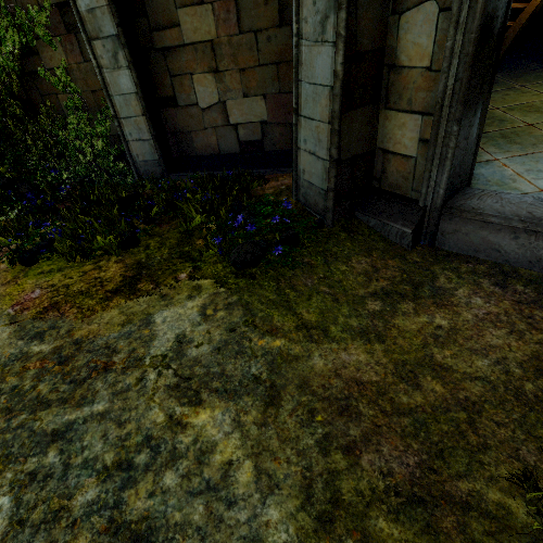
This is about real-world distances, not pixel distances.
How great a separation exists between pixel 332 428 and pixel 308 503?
0.57 m

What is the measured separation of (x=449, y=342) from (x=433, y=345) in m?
0.15

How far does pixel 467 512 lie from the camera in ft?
6.94

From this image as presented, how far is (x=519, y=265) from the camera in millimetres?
3958

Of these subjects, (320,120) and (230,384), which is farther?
(320,120)

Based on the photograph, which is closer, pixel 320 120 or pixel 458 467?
pixel 458 467

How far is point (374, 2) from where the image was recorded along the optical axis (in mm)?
3647

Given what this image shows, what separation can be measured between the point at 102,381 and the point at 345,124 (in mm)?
3780

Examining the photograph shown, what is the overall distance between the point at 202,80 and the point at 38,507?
6.24 metres

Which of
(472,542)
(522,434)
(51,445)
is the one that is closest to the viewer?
(472,542)

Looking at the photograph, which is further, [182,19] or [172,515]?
[182,19]

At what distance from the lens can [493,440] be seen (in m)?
2.45

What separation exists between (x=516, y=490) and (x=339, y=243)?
2958 mm

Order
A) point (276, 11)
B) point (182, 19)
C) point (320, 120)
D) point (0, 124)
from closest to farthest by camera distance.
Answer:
1. point (320, 120)
2. point (276, 11)
3. point (182, 19)
4. point (0, 124)

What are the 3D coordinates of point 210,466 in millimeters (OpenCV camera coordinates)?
(-458, 1453, 2494)

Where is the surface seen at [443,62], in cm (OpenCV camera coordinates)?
(163, -197, 344)

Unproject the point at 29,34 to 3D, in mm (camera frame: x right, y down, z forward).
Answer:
(-4347, -4238, 6446)

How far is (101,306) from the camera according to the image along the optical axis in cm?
401

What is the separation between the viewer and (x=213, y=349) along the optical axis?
10.7 ft

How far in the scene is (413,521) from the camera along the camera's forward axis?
2.11 meters

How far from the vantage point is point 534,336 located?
3149 mm

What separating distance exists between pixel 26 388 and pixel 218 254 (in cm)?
245

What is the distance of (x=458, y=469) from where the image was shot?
7.60ft
